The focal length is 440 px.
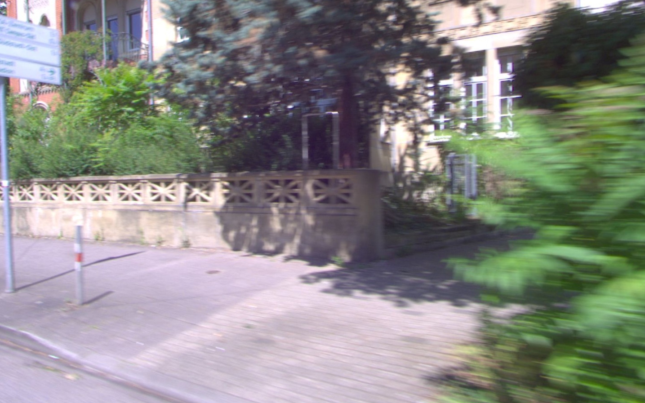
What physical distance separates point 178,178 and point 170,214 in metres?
0.71

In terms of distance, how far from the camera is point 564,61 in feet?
17.5

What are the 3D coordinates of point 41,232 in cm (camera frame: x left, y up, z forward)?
(688, -72, 1039)

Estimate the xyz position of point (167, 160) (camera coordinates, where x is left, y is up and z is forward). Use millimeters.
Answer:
(3187, 812, 8844)

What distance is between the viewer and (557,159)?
2616 millimetres

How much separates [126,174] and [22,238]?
3157 millimetres

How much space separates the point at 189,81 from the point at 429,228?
183 inches

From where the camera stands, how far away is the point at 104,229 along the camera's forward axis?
9.39 metres

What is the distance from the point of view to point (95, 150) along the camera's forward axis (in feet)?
33.6

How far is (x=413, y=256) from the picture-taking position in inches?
293

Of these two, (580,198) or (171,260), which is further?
(171,260)

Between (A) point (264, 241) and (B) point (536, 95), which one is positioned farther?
(A) point (264, 241)

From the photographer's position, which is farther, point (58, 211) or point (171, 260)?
point (58, 211)

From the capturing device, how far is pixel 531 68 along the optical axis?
5.45 meters

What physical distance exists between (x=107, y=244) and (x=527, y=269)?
7.75 metres

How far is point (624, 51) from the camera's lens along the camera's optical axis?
486 centimetres

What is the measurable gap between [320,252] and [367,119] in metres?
4.17

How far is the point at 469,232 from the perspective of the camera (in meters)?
8.55

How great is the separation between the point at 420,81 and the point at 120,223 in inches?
262

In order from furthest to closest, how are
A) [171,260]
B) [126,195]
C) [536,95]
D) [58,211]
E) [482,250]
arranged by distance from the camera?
[58,211], [126,195], [482,250], [171,260], [536,95]

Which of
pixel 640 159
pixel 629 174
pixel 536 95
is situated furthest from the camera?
pixel 536 95

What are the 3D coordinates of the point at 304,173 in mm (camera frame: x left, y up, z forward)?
(308, 448, 7243)

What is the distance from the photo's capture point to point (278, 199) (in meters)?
8.44
